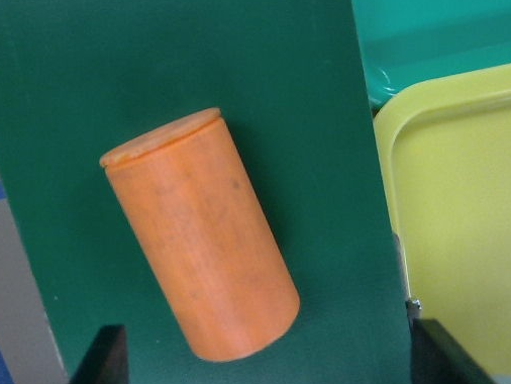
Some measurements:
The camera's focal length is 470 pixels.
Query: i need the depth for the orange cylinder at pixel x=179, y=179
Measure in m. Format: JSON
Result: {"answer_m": 0.147}
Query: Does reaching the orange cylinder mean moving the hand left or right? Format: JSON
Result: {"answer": "left"}
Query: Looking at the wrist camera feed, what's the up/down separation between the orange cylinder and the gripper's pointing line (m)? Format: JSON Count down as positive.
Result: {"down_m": -0.054}
